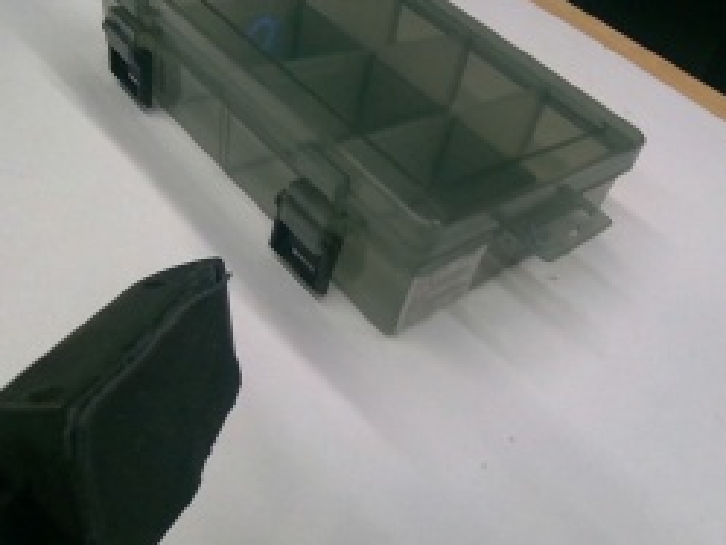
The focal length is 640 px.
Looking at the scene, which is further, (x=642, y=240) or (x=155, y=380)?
(x=642, y=240)

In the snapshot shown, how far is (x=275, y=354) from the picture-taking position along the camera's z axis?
0.642ft

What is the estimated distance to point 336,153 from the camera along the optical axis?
18.7cm

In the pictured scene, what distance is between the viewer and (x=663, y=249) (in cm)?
27.0

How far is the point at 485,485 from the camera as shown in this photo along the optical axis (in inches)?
6.96

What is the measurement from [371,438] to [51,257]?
112 mm

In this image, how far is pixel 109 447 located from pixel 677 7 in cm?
189.7

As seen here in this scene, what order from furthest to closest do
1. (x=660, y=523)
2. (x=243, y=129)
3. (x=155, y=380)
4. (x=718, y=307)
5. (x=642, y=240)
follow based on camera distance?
(x=642, y=240) > (x=718, y=307) > (x=243, y=129) > (x=660, y=523) > (x=155, y=380)

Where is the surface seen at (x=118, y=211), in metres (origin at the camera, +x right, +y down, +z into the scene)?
(-0.081, -0.021, 0.226)

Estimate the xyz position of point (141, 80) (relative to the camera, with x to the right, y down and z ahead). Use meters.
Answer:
(-0.084, -0.075, 0.256)

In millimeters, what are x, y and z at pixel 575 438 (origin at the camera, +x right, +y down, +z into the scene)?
(66, 52, 192)

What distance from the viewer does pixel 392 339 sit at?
207mm

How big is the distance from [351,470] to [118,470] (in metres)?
0.11

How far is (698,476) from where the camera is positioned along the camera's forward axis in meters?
0.19

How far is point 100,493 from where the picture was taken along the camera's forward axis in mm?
65

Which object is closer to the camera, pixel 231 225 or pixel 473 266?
pixel 473 266

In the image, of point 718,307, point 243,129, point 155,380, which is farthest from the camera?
point 718,307

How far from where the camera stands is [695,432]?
0.20 metres

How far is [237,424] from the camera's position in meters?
0.18

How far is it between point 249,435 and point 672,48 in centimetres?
180.2

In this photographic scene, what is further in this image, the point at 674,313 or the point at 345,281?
the point at 674,313

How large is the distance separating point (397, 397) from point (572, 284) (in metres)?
0.09

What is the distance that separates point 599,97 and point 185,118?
242mm
